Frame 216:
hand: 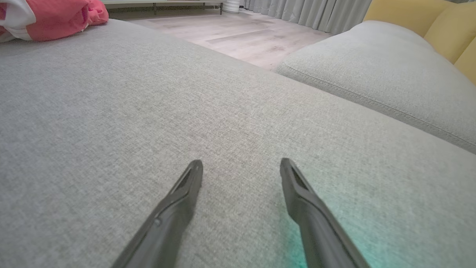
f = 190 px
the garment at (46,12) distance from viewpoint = 22 cm
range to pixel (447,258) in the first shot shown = 9 cm
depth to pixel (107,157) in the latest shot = 11 cm
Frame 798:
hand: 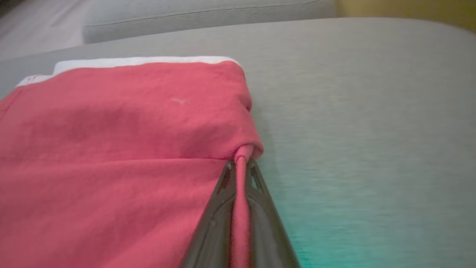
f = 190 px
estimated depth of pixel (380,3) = 36 cm
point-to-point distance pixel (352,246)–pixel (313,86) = 12 cm
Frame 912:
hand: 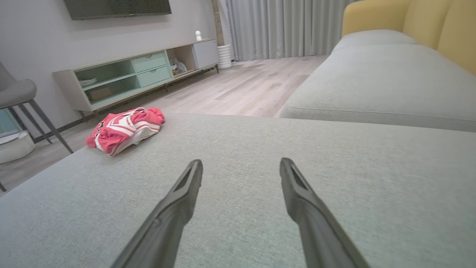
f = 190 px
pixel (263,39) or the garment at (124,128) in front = the garment at (124,128)
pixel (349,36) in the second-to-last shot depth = 22 cm
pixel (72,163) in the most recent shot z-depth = 39 cm
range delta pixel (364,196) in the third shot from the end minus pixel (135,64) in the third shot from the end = -10 cm
